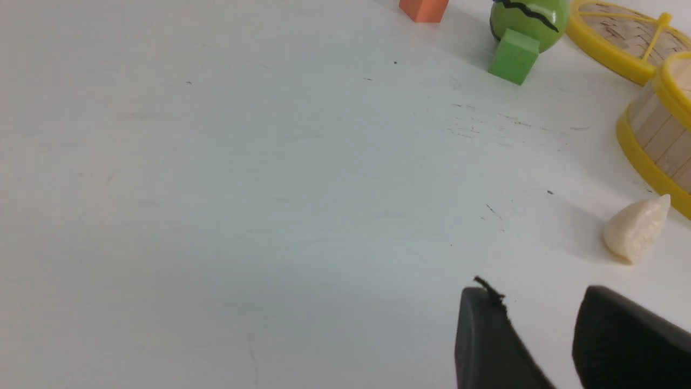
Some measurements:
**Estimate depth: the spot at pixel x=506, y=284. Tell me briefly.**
It's about 28.4 cm away.

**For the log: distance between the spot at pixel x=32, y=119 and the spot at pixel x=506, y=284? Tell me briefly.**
About 29.0 cm, straight-line.

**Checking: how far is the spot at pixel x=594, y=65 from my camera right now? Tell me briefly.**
It's about 57.1 cm away.

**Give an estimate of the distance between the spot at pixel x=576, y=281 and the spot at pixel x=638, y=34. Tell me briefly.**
Estimated: 43.7 cm.

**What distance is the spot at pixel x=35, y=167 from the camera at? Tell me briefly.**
Depth: 25.8 cm.

